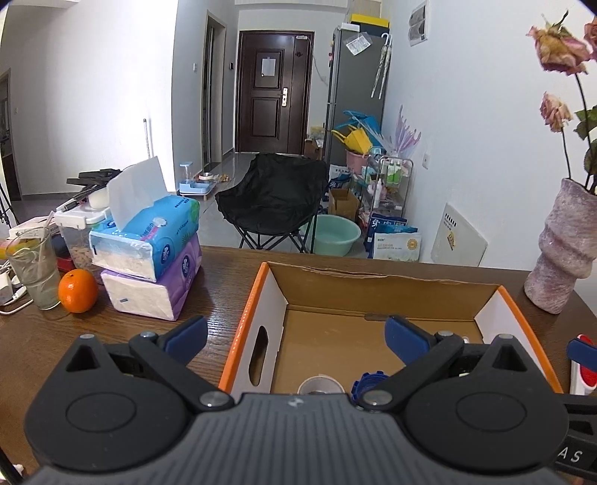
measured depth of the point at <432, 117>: 144 cm.
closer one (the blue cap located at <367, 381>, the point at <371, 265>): The blue cap located at <367, 381>.
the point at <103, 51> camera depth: 168 cm.
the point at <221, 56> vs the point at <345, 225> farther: The point at <221, 56>.
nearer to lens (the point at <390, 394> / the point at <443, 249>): The point at <390, 394>.
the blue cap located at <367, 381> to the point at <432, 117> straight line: 170 cm.
